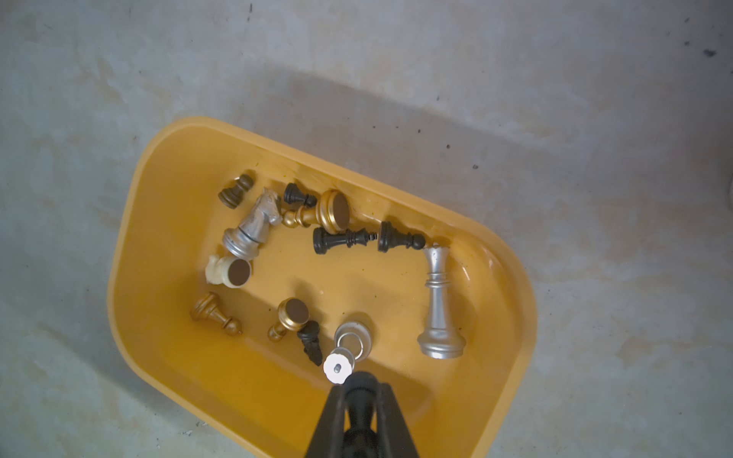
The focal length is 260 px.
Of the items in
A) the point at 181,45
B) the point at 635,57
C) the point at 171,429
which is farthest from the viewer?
the point at 171,429

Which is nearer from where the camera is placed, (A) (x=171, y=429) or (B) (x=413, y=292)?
(B) (x=413, y=292)

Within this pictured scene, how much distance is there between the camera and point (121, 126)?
0.826 ft

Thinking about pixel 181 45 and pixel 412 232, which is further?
pixel 181 45

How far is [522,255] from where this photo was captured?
7.04 inches

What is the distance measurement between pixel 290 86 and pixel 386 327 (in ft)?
0.65

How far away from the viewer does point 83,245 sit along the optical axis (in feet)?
0.88

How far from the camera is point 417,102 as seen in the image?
19.0cm

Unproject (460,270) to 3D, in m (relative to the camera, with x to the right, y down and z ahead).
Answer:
(0.071, 0.021, 0.184)

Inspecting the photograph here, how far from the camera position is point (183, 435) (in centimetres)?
25.2

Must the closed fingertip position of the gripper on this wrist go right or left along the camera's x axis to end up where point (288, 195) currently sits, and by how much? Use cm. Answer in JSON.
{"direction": "left", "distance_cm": 5.7}

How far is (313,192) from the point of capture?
0.21 meters

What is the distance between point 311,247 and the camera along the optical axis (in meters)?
0.21

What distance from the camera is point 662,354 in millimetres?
163

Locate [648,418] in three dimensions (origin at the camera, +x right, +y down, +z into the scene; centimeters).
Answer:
(18.6, 10.8, 16.6)

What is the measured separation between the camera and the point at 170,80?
0.24 metres

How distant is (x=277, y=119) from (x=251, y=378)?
7.60 inches

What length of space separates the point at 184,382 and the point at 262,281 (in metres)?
0.08

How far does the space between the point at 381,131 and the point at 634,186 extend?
0.551 feet

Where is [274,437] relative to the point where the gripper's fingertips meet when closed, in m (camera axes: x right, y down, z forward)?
(-0.056, 0.066, 0.067)

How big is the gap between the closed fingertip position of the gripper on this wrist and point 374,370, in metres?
0.12

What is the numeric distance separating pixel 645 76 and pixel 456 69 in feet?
0.37

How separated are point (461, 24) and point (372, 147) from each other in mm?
98

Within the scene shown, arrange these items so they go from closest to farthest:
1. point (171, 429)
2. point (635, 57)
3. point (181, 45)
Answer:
point (635, 57)
point (181, 45)
point (171, 429)

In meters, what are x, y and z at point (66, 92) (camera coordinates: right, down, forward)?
(-0.305, -0.142, 0.265)

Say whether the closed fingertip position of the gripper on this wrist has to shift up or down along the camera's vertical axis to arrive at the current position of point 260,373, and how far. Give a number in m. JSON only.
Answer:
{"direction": "down", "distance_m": 0.047}

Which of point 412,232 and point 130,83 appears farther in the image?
point 130,83
